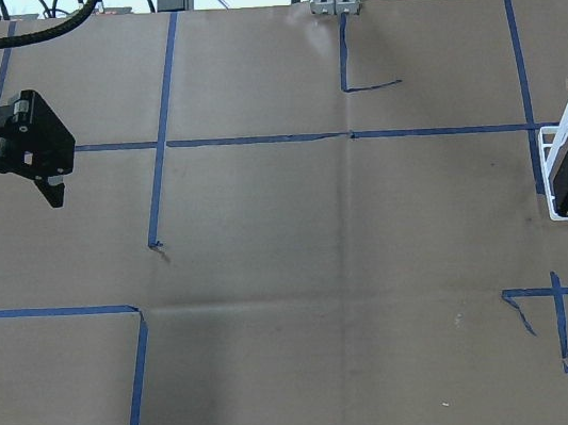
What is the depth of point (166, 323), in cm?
88.8
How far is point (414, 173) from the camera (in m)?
0.95
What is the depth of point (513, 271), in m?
0.89
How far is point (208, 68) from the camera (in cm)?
104.2
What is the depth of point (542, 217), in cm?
91.5
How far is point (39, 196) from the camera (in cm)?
97.5
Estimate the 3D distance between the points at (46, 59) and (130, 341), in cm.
47.8
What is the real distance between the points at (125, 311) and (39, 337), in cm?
10.4
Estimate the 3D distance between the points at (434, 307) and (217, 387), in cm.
26.7
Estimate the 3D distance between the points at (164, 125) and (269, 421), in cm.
44.2
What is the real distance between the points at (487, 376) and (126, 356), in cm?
41.6
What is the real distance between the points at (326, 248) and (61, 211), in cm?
35.0
